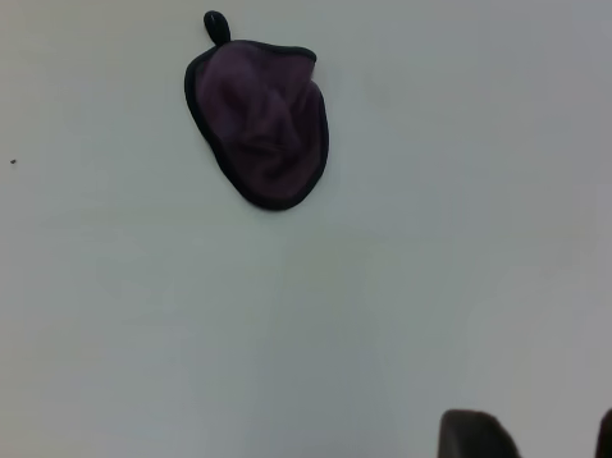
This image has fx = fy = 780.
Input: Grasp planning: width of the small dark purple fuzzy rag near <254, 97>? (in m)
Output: 0.125m
